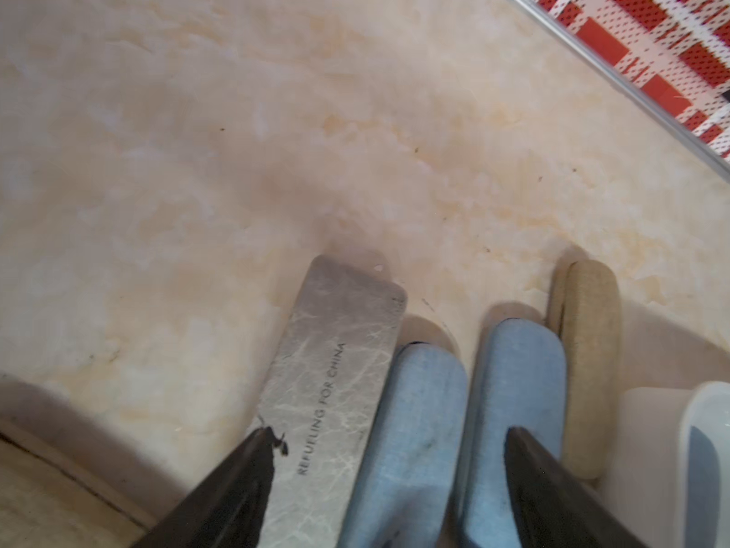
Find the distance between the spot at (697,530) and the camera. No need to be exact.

21 centimeters.

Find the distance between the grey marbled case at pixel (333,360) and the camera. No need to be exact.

18 centimeters.

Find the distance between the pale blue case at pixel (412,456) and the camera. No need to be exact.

18 centimeters.

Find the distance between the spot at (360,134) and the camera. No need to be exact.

24 centimeters.

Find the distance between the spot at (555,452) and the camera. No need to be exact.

20 centimeters.

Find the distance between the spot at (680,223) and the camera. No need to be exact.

32 centimeters.

